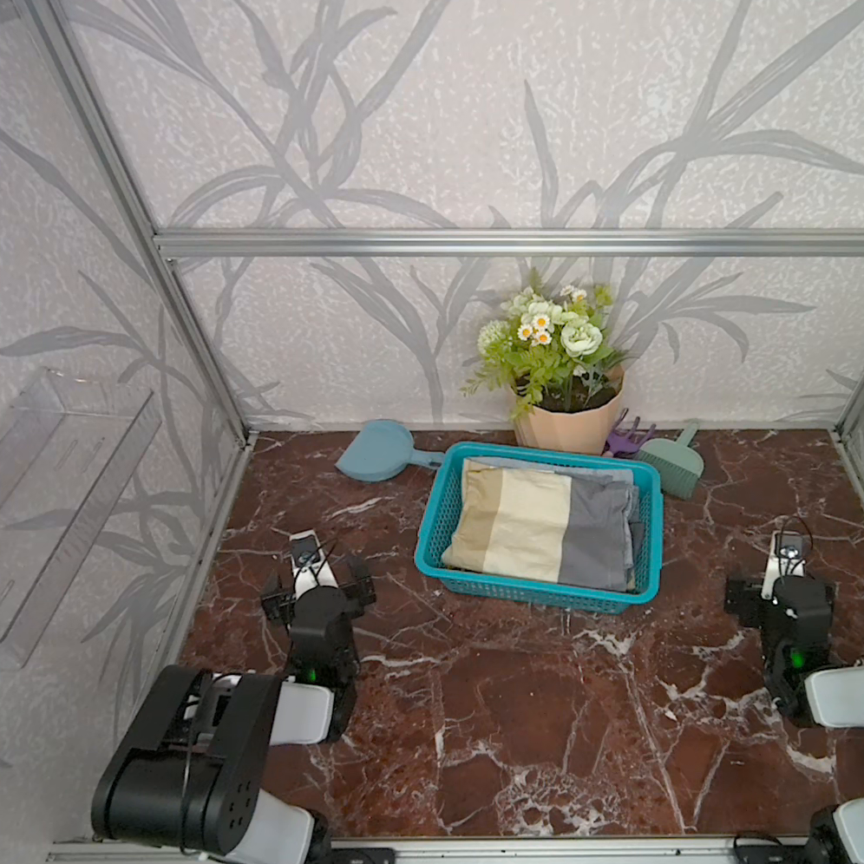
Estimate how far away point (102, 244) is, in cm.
88.0
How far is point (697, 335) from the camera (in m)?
1.130
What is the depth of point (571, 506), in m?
1.011
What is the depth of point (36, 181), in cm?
75.8
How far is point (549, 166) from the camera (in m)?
0.903
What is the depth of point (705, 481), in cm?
115.3
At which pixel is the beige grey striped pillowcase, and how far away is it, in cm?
(560, 525), 100.8 cm
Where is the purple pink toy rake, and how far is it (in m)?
(622, 443), 1.212 m
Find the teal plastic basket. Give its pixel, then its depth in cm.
(500, 523), 99.7 cm
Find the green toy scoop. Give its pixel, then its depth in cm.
(679, 467), 116.7 cm
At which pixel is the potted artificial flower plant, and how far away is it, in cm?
(551, 351), 91.2 cm
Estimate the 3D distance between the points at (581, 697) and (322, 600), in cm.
39.7
